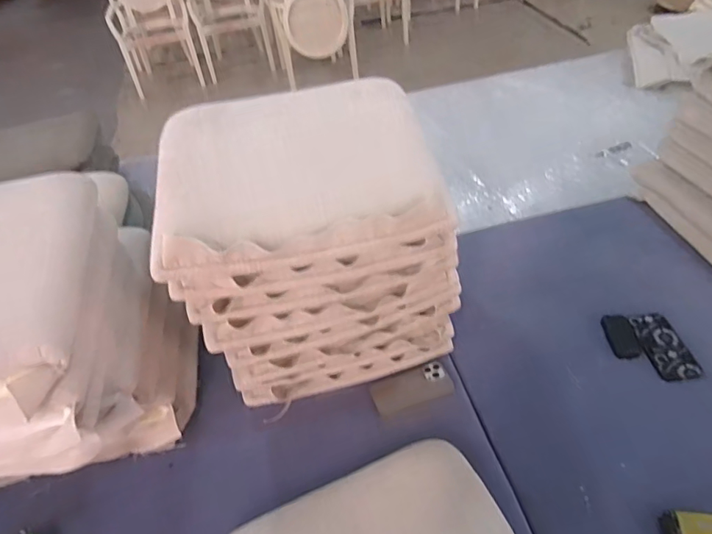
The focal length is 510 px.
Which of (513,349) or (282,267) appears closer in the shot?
(282,267)

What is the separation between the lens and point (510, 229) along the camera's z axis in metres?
1.372

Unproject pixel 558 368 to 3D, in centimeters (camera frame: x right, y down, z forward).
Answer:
(43.7, 21.8, 109.3)

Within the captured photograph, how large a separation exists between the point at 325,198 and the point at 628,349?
2.507ft

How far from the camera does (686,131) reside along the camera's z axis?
125.8 cm

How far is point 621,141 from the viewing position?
2.000 meters

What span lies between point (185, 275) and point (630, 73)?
2551 millimetres

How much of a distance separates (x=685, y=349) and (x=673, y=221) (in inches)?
16.93

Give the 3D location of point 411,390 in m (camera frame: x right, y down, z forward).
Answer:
(0.116, 0.256, 1.055)

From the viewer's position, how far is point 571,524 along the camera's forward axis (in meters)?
0.861

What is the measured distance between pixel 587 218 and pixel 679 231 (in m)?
0.244

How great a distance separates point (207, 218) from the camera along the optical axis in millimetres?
730

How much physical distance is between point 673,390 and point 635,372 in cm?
7.4

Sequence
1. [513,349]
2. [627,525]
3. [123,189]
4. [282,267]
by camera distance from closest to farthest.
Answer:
[282,267]
[627,525]
[513,349]
[123,189]

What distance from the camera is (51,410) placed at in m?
0.744

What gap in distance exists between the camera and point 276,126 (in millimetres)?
900

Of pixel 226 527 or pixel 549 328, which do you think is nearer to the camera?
pixel 226 527

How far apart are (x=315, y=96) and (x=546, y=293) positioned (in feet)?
2.497

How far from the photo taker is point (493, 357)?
3.739ft

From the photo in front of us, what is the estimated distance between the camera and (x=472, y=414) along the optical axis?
102.3 centimetres

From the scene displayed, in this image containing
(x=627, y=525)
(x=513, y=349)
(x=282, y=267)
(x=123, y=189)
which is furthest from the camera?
(x=123, y=189)

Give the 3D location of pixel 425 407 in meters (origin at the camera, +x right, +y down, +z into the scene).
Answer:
(0.141, 0.285, 1.029)

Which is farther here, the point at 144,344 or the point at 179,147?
the point at 144,344
